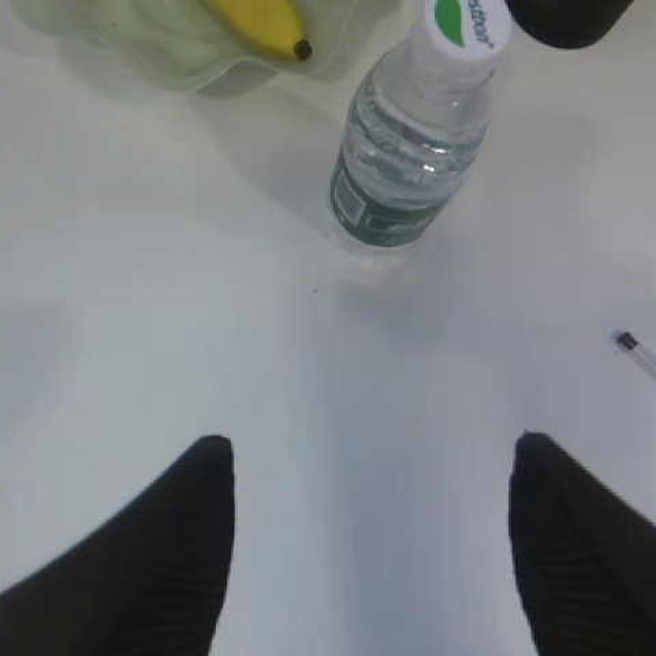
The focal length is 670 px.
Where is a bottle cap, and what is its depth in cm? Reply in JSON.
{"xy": [459, 37], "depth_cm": 22.0}
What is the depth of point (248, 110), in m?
0.39
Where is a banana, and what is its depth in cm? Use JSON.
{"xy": [268, 23], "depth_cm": 35.1}
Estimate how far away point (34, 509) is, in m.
0.32
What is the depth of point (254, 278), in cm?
36.8
